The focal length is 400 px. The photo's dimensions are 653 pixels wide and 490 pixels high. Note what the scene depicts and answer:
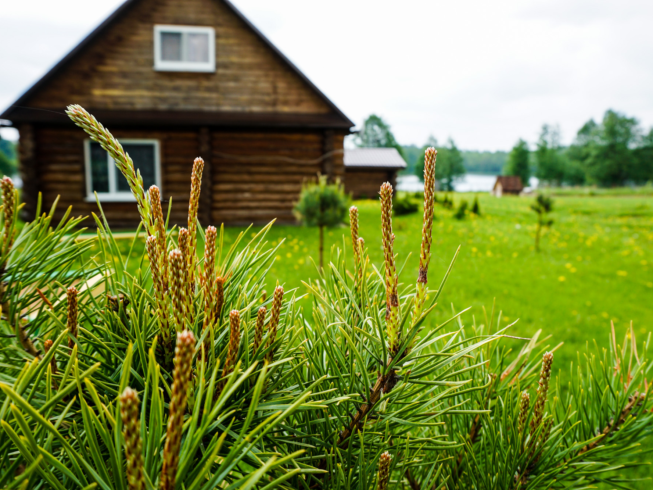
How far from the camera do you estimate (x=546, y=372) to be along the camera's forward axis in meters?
0.49

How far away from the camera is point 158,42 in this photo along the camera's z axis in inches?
353

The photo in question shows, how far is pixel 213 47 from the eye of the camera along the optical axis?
29.7 feet

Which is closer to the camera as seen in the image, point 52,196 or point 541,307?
point 541,307

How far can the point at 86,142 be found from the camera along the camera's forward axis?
8.81 m

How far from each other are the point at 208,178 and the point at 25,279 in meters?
8.91

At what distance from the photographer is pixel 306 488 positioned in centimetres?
51

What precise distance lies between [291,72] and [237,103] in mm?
1422

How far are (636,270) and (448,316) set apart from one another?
20.3 ft

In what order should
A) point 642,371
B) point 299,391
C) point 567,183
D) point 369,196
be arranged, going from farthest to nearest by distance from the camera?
point 567,183 → point 369,196 → point 642,371 → point 299,391

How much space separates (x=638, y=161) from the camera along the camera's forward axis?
173 feet

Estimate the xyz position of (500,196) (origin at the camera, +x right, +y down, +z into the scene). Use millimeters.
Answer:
(10037, -2792, 22995)

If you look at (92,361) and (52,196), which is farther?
(52,196)

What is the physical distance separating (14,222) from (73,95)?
9.99 m

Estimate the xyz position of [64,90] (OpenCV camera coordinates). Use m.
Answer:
(-5.54, -3.28, 8.60)

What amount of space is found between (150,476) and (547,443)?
0.60 meters

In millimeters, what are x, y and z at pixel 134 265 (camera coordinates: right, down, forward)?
(-2395, 263, 5048)

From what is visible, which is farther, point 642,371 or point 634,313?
point 634,313

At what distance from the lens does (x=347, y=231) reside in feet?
24.8

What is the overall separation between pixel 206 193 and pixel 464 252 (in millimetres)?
5664

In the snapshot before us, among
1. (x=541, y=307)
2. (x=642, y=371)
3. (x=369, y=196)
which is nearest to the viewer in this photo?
(x=642, y=371)

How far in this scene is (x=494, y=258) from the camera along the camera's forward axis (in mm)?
7476

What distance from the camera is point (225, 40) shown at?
9.13 meters
